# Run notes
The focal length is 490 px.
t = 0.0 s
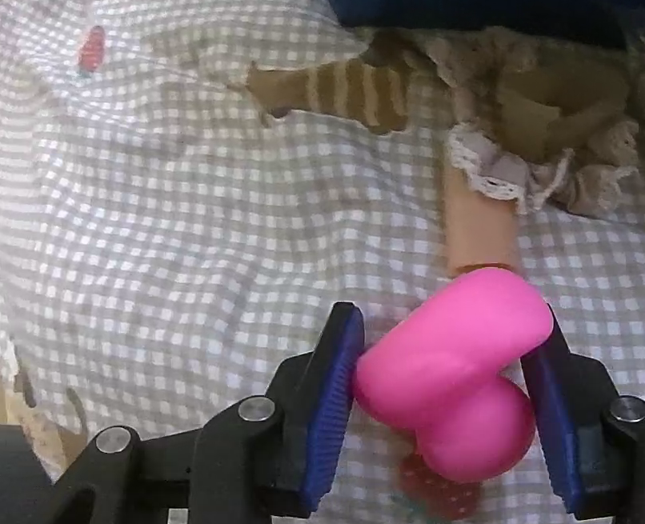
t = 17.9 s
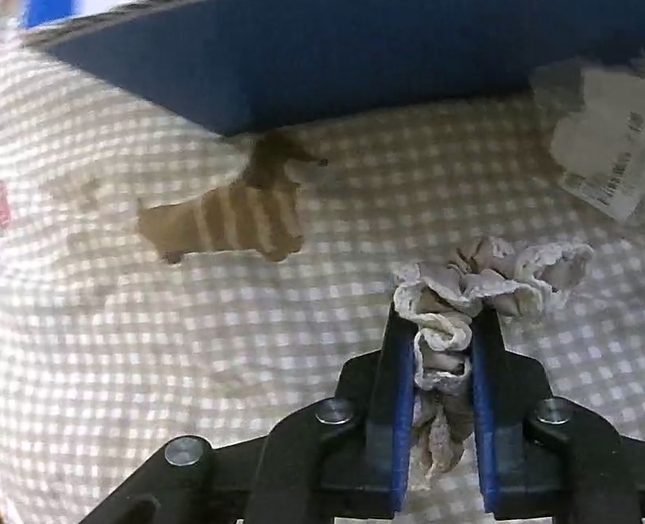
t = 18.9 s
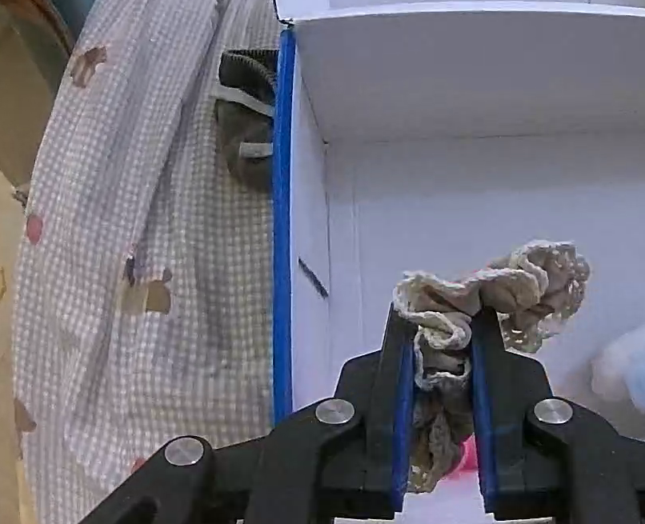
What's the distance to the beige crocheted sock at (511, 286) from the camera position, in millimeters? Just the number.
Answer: 108
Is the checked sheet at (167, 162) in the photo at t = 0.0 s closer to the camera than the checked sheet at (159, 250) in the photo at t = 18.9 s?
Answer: Yes
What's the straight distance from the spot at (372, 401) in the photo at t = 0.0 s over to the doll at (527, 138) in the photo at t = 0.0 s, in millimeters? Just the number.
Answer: 92
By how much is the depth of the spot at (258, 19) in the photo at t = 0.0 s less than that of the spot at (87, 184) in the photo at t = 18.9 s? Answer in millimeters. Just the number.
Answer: 184
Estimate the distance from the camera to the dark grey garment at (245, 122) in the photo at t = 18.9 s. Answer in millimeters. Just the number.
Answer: 381
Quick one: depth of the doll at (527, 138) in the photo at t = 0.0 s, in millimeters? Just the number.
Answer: 136
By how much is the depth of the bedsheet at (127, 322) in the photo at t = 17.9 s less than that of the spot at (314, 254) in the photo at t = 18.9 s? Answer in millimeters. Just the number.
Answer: 95
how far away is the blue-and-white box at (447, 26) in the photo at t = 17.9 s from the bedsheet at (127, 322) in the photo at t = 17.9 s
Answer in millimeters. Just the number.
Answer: 151
